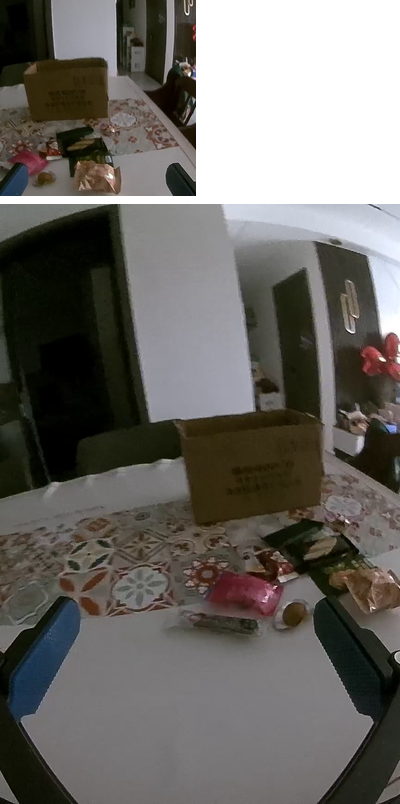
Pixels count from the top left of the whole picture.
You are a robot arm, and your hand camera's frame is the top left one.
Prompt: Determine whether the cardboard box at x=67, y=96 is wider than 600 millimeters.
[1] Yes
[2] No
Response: 2

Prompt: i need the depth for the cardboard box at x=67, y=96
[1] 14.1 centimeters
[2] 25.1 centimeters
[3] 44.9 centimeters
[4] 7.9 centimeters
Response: 3

